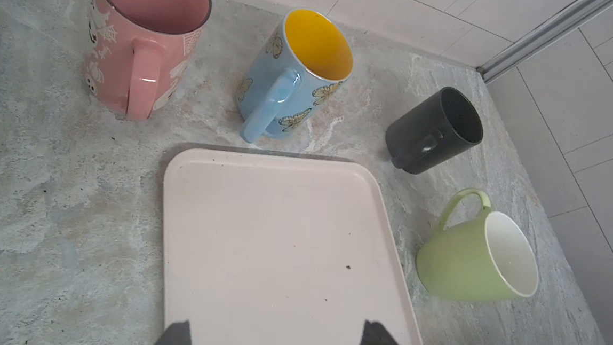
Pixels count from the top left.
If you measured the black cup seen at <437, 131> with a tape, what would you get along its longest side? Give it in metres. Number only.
0.128
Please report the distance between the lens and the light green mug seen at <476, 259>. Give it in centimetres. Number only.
36.9
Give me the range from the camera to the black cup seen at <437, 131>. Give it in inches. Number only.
17.8
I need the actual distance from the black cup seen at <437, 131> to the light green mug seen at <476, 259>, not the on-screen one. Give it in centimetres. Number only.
14.9
